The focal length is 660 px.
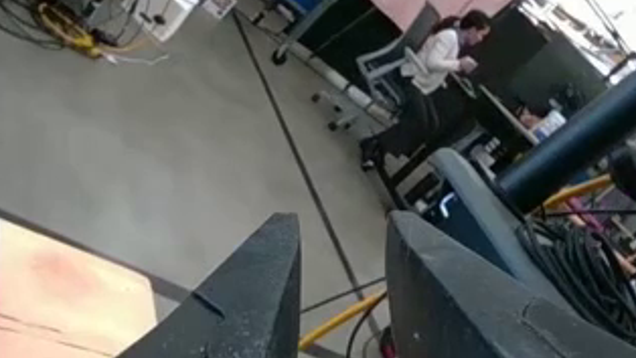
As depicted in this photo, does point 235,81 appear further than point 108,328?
Yes

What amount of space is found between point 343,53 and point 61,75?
3.20 metres

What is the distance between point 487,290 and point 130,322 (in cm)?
30.4

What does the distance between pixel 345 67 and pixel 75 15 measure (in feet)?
9.46

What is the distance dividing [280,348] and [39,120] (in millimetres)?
2094

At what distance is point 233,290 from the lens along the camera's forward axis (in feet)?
0.25

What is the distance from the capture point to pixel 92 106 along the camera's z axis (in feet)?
7.47

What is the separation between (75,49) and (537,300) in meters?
2.65

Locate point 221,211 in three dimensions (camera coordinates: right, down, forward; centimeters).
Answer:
(-36.1, 11.7, 244.0)

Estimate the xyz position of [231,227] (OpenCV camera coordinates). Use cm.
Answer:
(-32.0, 17.6, 241.8)

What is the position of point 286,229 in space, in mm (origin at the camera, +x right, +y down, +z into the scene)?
(-5, 7, 97)

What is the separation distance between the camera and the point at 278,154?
332.0 cm

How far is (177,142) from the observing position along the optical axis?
100.88 inches

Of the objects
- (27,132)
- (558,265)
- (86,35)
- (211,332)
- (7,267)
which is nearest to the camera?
(211,332)

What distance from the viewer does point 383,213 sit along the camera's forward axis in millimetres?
3926

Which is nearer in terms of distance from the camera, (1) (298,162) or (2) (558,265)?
(2) (558,265)

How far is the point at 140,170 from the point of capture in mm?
2215

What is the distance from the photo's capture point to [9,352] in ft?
0.86

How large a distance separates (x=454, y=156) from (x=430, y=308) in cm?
54.8

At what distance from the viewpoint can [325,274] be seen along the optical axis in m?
2.74

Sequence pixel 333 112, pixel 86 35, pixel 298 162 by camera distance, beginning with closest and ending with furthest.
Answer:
pixel 86 35 < pixel 298 162 < pixel 333 112

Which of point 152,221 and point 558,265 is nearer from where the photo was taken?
point 558,265

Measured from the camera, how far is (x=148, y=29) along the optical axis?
3027 mm
